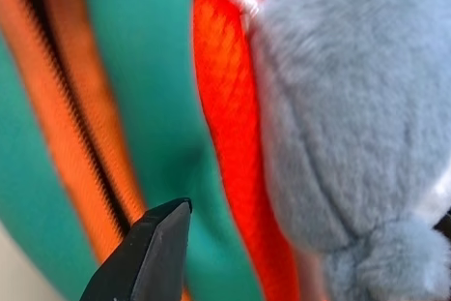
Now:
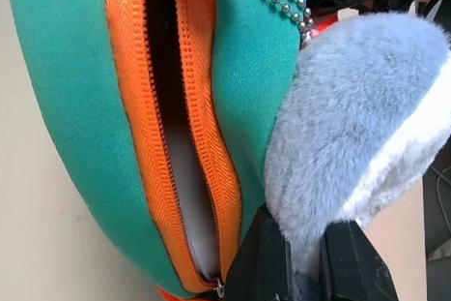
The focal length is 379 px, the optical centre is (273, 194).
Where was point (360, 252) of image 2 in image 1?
on the gripper
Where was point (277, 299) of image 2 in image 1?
on the gripper
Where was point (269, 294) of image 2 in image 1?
on the gripper
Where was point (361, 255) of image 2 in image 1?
on the gripper
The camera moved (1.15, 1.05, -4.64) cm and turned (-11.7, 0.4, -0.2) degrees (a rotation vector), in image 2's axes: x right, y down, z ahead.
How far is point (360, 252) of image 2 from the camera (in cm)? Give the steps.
In image 1: it moves with the camera, so can't triangulate
Depth by eye ≈ 9.1 cm
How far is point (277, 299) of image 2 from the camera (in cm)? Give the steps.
In image 1: it moves with the camera, so can't triangulate
Depth by eye ≈ 7.6 cm
